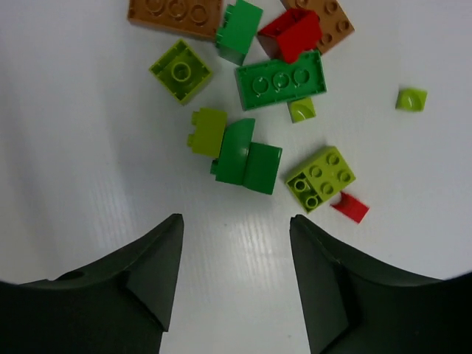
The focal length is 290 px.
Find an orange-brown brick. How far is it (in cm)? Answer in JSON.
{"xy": [192, 18], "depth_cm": 20.6}
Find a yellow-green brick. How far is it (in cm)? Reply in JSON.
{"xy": [209, 121], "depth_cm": 19.6}
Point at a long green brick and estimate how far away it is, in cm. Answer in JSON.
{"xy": [274, 81], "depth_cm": 21.6}
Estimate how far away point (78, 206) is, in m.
0.225
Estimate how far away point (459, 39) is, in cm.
23.4
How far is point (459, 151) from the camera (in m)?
0.247
